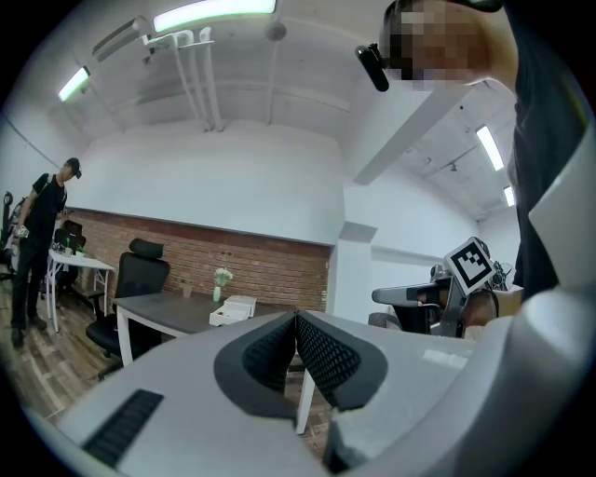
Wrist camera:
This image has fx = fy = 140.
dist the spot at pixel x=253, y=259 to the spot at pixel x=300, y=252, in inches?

20 inches

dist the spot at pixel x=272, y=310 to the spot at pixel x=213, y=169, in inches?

65 inches

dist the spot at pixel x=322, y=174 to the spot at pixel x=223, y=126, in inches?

64 inches

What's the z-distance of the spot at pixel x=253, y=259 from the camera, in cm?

141 centimetres

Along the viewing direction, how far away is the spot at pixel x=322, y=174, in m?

1.67 metres

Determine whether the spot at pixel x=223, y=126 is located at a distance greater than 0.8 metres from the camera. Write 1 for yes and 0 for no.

1

